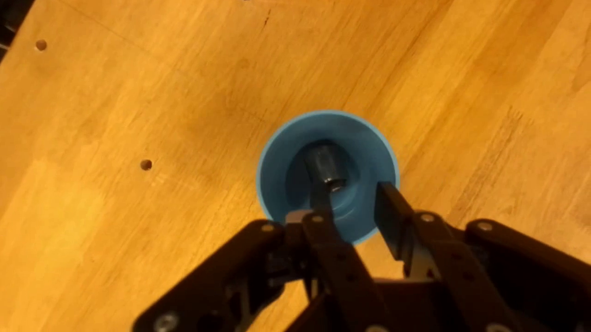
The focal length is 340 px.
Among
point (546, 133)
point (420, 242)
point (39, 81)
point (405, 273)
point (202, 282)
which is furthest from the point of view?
point (39, 81)

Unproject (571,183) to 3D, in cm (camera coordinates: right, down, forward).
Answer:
(21.3, 1.2, 26.3)

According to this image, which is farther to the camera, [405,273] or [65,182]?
[65,182]

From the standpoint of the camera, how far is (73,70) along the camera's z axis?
11.21 inches

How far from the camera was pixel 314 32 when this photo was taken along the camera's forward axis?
0.27 m

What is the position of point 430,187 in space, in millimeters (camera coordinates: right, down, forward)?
(106, 16, 269)

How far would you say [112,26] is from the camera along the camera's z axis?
282 mm

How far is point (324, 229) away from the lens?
0.12 metres

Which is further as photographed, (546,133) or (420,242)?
(546,133)

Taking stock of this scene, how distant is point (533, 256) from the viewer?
0.340 feet

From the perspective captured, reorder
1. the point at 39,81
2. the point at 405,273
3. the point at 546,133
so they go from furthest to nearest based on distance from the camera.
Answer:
the point at 39,81 → the point at 546,133 → the point at 405,273

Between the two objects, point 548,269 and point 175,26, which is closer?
point 548,269

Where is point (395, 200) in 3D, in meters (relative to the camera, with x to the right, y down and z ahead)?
(0.043, 0.014, 0.148)

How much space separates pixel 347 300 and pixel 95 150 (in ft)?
0.91

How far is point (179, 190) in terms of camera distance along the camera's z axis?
281 millimetres

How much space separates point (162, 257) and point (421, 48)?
0.890 ft

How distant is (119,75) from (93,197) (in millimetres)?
104

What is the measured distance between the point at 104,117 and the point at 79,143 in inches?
1.23

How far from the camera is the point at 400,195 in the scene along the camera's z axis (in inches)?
5.92

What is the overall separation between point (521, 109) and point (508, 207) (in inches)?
3.04

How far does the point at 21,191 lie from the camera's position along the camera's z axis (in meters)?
0.29

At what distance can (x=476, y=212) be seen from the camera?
268mm

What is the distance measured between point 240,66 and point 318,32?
69mm
